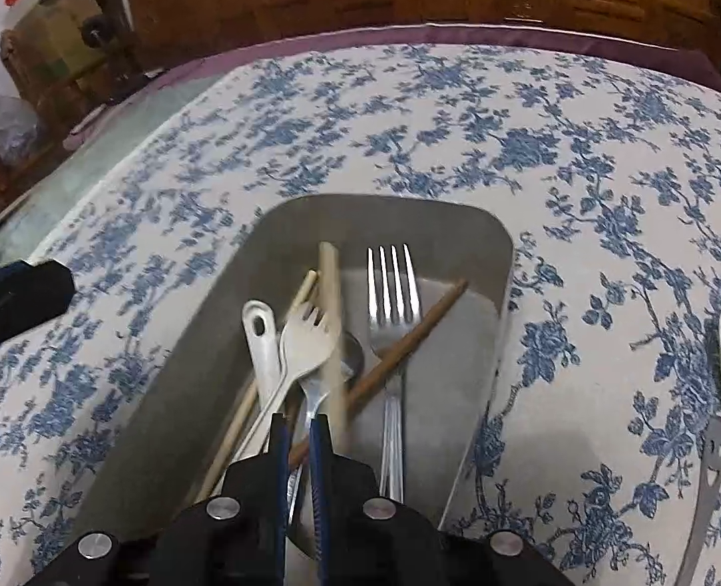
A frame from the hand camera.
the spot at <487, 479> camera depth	14.9 centimetres
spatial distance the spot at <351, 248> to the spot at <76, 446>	20.6 centimetres
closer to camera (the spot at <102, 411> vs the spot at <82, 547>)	The spot at <82, 547>
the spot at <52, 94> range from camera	113.2 centimetres
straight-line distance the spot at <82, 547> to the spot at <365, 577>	5.5 centimetres
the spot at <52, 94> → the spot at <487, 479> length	180.1 centimetres
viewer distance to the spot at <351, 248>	22.1 centimetres
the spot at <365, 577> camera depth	6.4 centimetres
